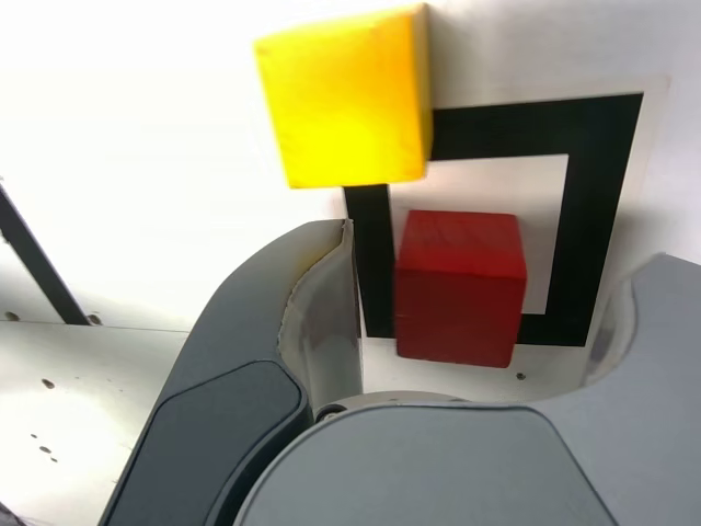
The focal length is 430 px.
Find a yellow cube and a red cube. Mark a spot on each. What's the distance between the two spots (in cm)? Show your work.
Yellow cube: pixel (344, 81), depth: about 10.4 cm
Red cube: pixel (461, 263), depth: about 13.8 cm
Difference in the image plane: about 5.8 cm
Depth difference = 13.8 - 10.4 = 3.4 cm
Total distance = sqrt(difference in the image plane^2 + depth difference^2) = sqrt(5.8^2 + 3.4^2) = 6.7 cm
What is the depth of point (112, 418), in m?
0.318
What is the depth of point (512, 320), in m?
0.139
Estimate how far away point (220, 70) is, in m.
0.151
